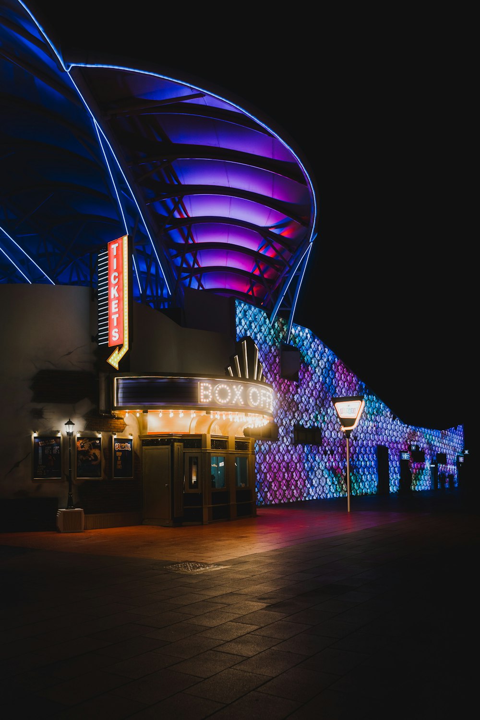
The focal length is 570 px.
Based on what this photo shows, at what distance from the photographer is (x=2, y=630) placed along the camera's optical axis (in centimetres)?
620

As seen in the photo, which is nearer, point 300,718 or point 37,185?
point 300,718

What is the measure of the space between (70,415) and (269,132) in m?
15.7

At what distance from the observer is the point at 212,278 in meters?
43.9

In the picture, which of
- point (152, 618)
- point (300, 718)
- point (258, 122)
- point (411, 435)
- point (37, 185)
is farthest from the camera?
point (411, 435)

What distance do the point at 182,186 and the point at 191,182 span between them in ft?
3.19

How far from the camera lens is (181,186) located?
1226 inches

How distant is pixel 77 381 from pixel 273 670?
13220mm

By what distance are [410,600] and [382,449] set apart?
37.5 m

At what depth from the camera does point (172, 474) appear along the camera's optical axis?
17.4 m

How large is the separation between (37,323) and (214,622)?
12412mm

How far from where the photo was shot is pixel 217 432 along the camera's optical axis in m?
19.0

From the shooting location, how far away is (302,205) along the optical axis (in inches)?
1298

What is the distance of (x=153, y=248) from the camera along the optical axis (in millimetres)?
32375

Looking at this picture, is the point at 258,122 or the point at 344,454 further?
the point at 344,454

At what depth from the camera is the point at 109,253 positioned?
17172 mm

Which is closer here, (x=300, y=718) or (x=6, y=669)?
(x=300, y=718)

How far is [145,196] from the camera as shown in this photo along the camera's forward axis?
29984 mm

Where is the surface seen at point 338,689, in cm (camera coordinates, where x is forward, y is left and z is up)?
(443, -77, -256)

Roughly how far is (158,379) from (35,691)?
12912 mm

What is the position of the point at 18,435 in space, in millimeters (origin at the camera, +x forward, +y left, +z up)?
(15953, 6206, -2105)

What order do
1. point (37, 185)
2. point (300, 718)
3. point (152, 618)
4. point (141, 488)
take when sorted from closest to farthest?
point (300, 718), point (152, 618), point (141, 488), point (37, 185)

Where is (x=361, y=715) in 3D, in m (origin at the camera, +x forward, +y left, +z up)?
(3.95, -0.84, -2.47)
